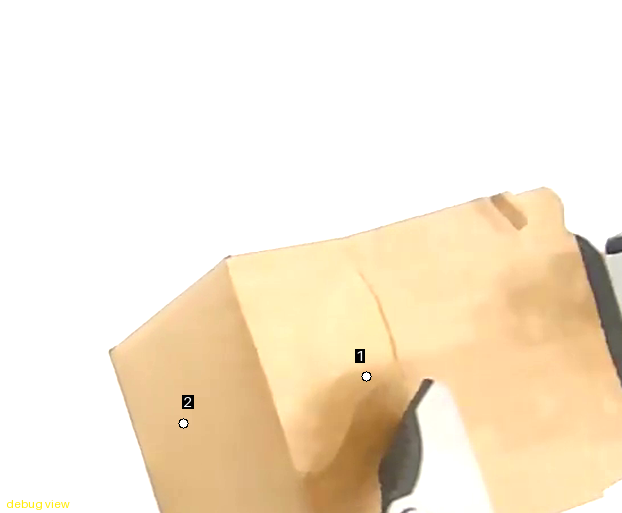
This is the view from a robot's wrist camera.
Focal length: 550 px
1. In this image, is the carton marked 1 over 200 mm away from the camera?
No
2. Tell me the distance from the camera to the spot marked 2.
143 mm from the camera.
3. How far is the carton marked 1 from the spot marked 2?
Roughly 54 mm in a straight line.
